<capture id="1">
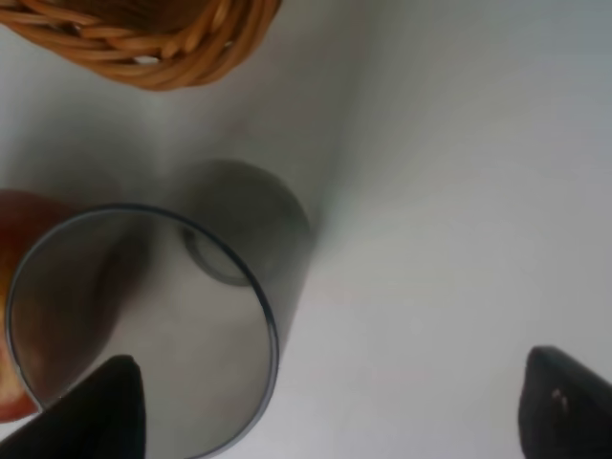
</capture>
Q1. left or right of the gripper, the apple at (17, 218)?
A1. From what I can see, left.

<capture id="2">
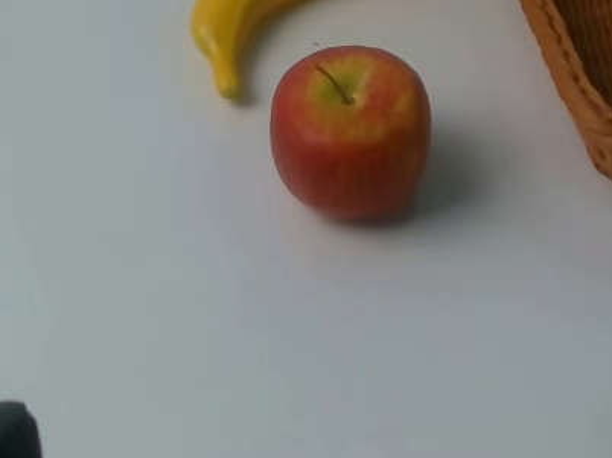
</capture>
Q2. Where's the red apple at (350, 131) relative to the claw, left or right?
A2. The answer is right.

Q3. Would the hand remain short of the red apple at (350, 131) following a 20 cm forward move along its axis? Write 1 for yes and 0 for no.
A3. 1

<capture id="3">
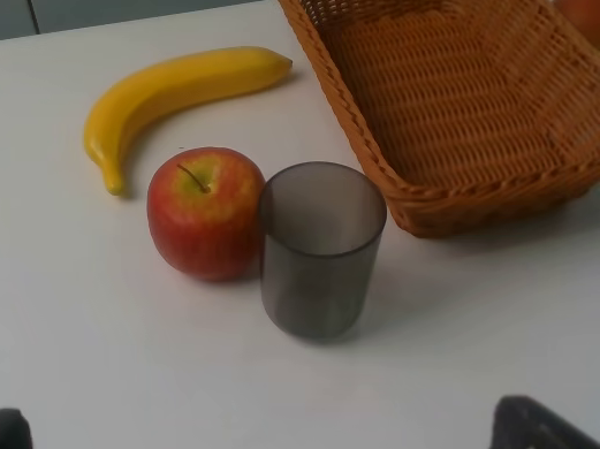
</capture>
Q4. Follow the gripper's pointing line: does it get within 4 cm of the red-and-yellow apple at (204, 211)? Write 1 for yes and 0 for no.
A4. 0

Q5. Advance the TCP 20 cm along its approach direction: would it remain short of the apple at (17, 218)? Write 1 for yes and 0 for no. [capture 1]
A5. 0

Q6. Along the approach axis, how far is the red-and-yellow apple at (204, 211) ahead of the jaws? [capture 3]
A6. 28.6 cm forward.

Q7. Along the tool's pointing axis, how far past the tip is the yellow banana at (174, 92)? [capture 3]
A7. Roughly 44.6 cm ahead of the tips.

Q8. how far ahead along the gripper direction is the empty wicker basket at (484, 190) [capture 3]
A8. About 29.4 cm, forward only.

